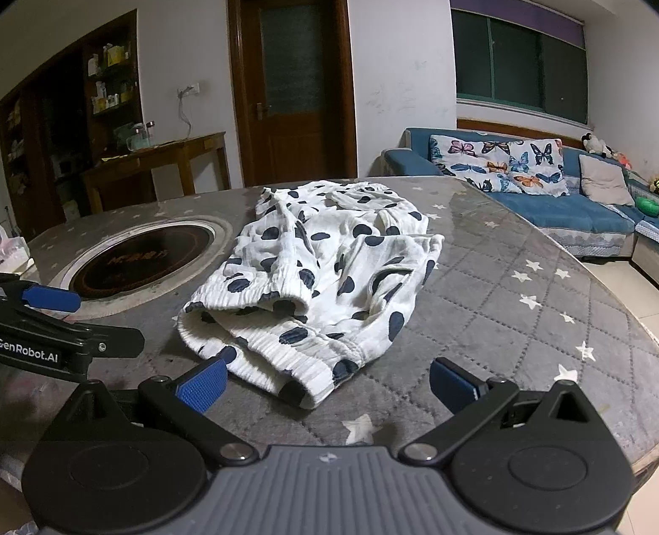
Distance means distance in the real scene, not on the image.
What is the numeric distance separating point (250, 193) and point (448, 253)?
0.45 metres

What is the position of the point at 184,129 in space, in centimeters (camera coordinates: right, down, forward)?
(-113.6, -110.8, 212.2)

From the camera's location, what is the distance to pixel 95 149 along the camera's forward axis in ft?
7.09

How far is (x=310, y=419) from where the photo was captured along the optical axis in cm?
16.3

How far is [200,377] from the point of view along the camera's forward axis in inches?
3.96

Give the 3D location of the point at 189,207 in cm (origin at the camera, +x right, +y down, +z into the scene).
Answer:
(-28.6, -12.5, 58.9)

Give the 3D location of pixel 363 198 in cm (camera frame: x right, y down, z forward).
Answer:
(5.1, -10.4, 46.4)

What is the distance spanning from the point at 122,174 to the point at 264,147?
1206 mm

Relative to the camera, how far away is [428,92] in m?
1.98

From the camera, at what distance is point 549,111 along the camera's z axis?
2474 mm

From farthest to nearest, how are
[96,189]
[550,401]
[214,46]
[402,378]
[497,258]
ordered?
[214,46], [96,189], [497,258], [402,378], [550,401]

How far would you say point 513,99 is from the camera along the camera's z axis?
2.50 m

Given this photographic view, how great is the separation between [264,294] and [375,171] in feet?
7.38

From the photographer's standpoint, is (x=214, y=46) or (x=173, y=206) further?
(x=214, y=46)

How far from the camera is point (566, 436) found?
0.05 metres

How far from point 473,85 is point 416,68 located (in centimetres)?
104.2

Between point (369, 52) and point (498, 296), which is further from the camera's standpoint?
point (369, 52)

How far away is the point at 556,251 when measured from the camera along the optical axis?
0.33 m

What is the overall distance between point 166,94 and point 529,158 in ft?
9.25

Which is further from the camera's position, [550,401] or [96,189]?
[96,189]

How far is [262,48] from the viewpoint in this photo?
2037mm

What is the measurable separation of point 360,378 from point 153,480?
0.532 ft

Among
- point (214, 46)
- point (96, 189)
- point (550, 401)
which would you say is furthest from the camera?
point (214, 46)
